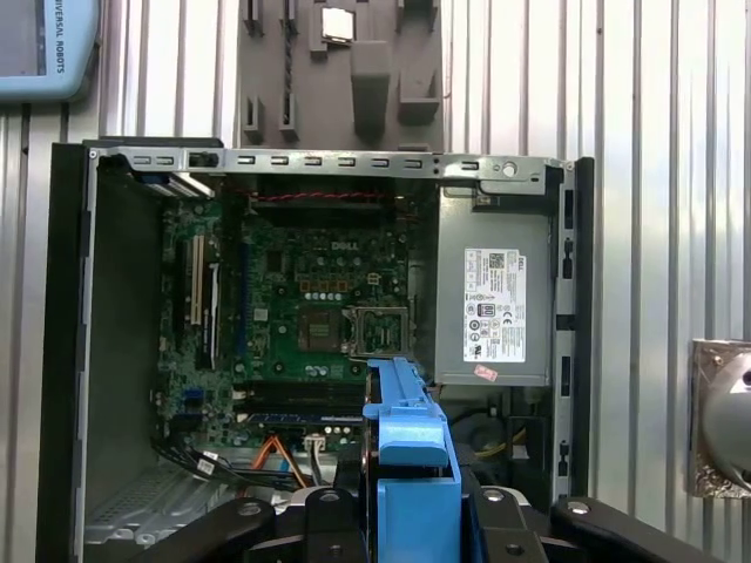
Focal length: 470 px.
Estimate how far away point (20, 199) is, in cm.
47.9
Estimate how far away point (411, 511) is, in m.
0.117
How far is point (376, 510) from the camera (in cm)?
11.9
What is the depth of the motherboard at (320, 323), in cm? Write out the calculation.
Actual size ≈ 24.5 cm
Edges: (160, 317), (410, 327)
Size in pixels = √((410 - 160)² + (327 - 317)²) = 250 px
Distance from the camera = focal length × actual size / size in pixels = 470 × 24.5 / 250 = 46.1 cm
